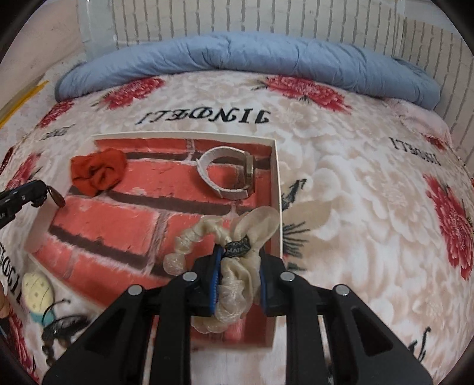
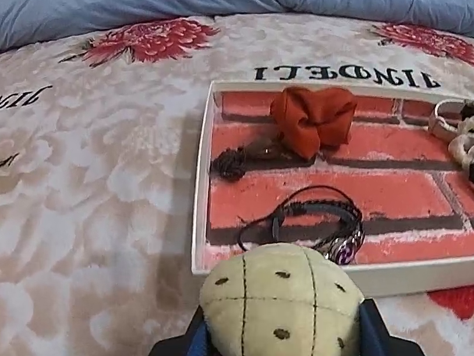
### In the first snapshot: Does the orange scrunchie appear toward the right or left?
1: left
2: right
1

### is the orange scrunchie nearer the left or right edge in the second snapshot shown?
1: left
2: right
2

